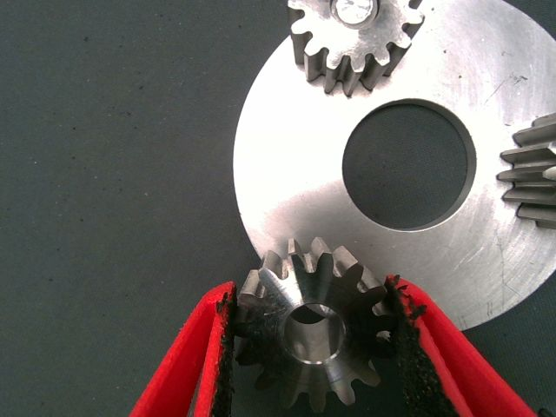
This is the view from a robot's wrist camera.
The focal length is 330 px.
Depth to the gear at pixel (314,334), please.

Roughly 9.5 cm from the viewpoint.

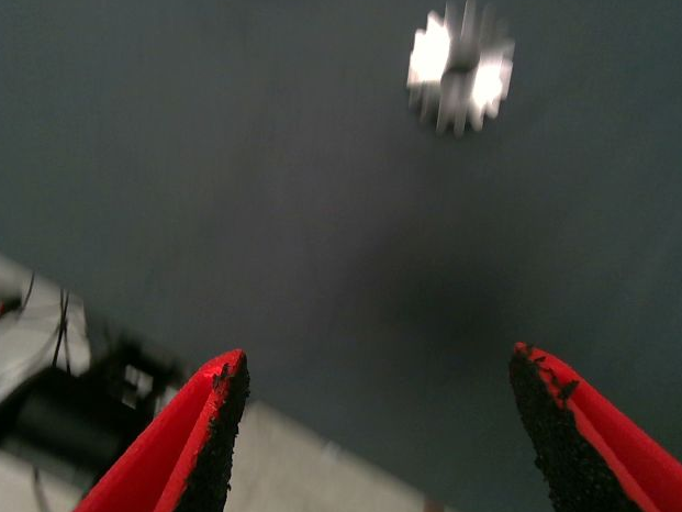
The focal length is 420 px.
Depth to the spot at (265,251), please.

Roughly 25.4 cm from the viewpoint.

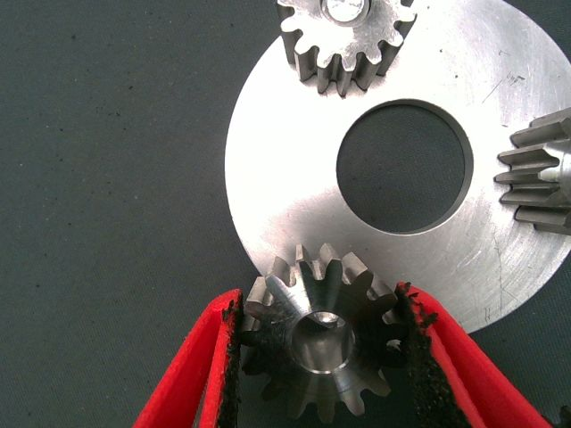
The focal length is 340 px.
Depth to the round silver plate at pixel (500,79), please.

Roughly 12.4 cm from the viewpoint.

